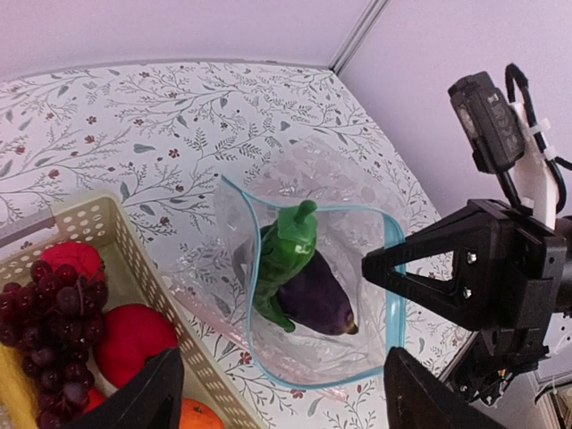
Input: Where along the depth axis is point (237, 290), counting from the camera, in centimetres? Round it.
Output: 35 cm
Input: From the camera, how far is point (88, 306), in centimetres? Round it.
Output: 19 cm
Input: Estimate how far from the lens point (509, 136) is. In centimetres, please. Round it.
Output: 12 cm
